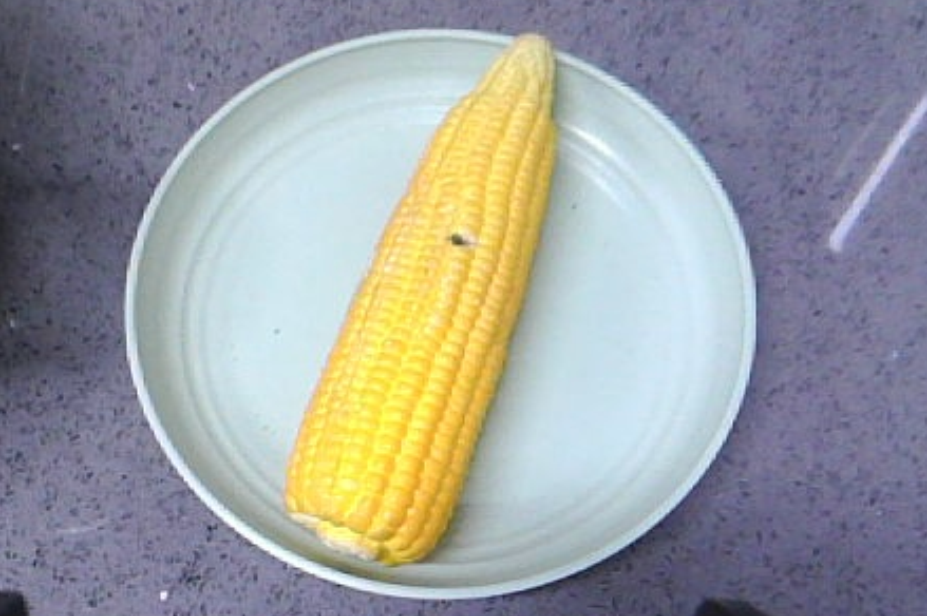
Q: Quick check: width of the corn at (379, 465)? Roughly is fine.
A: approximately 5 centimeters
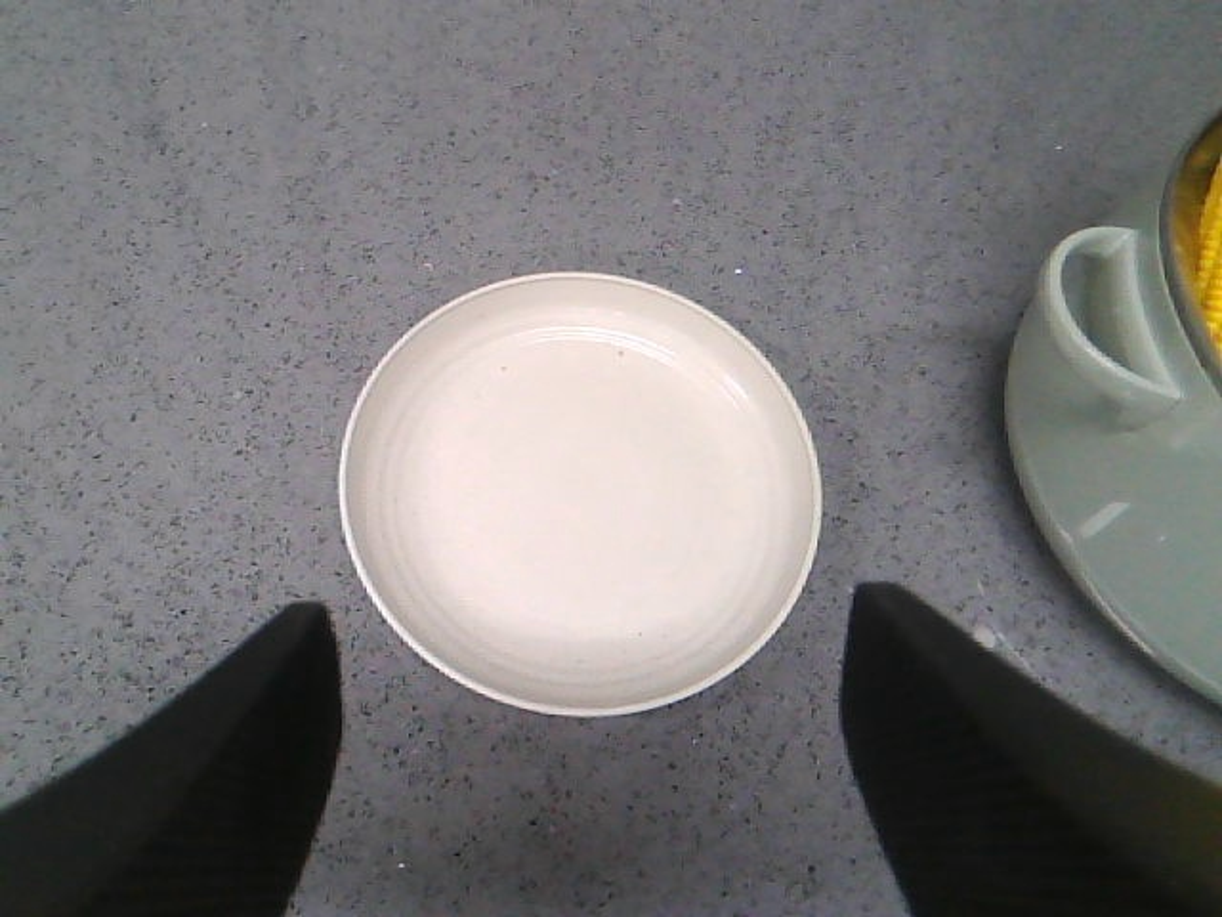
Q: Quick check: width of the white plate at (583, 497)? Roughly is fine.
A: approximately 19 centimeters
